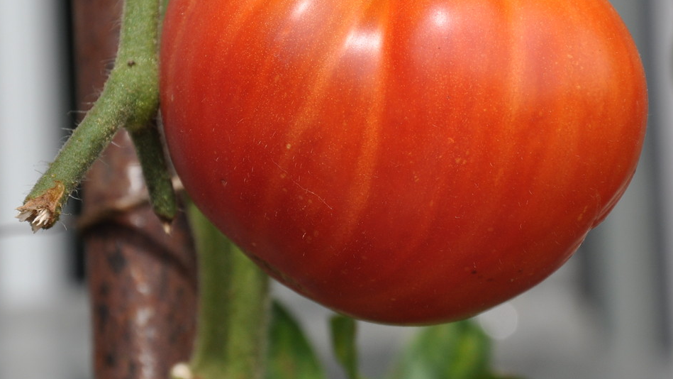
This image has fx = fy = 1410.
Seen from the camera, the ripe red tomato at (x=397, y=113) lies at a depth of 9.8 inches.
